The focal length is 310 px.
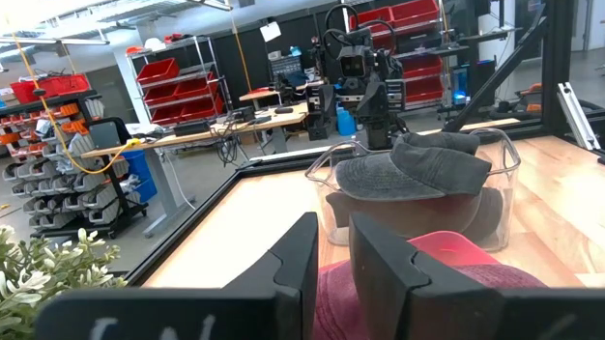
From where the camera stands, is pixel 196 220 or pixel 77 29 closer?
pixel 196 220

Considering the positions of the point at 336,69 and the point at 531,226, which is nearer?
the point at 531,226

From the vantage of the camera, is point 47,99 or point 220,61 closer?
point 47,99

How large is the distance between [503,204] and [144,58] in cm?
542.0

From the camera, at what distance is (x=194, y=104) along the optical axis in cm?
472.0

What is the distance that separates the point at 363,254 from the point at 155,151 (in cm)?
317.0

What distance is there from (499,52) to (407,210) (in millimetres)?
3849

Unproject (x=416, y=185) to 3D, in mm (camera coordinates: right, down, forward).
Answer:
(131, 18, 359)

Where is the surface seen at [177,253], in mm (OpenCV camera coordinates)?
(-209, 140, 522)

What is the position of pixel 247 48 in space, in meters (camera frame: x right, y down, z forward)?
(-0.786, -1.748, 4.532)

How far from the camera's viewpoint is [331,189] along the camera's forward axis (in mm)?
428

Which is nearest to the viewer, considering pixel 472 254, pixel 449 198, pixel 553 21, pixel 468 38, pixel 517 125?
pixel 472 254

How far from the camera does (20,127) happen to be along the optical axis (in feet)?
8.476

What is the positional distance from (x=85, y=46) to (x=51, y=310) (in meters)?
5.778

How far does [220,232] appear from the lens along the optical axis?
1.844ft

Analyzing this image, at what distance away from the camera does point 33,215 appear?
10.005 feet

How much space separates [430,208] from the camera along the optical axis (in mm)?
369

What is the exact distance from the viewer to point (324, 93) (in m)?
0.588

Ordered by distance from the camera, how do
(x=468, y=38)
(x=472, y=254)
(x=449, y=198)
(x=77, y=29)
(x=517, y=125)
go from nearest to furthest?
(x=472, y=254), (x=449, y=198), (x=517, y=125), (x=468, y=38), (x=77, y=29)

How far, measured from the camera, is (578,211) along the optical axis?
401mm

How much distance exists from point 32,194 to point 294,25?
366.1 cm

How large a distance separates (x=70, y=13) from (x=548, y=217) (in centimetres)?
573.0

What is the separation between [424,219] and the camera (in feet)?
1.248
